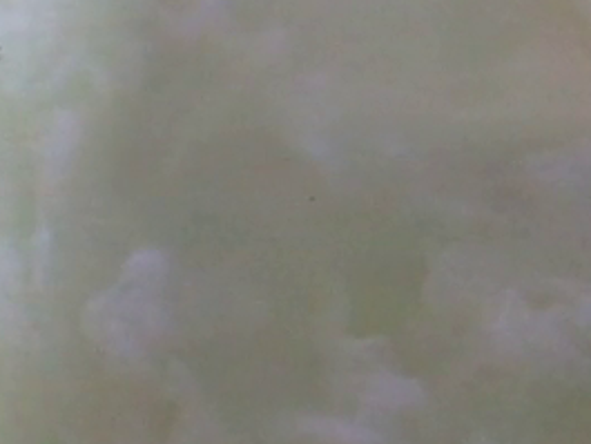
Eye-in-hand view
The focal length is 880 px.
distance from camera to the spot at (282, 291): 11 cm
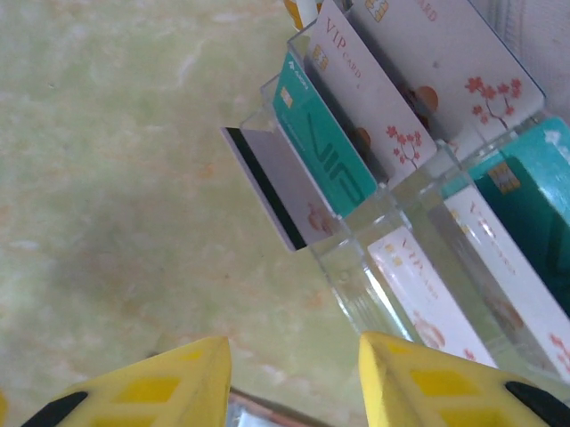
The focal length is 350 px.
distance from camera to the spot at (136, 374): 7 cm
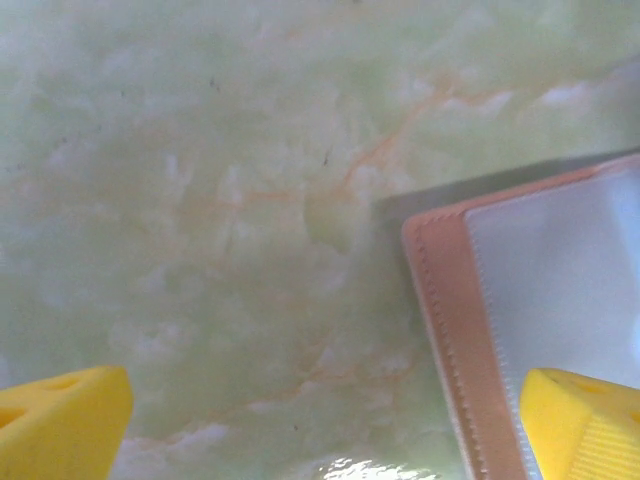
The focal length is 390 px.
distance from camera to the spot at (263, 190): 12 cm
